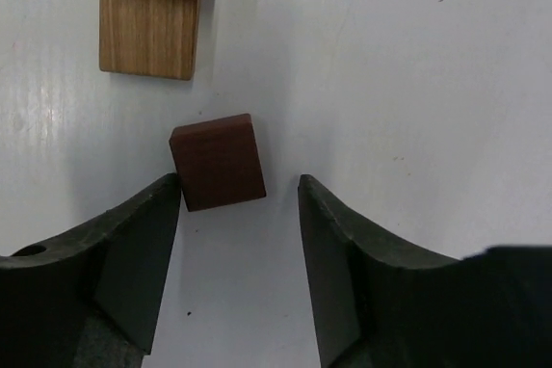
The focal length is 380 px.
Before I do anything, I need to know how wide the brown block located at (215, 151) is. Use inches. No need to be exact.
roughly 1 in
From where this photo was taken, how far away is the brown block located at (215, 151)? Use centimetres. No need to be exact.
roughly 13 cm
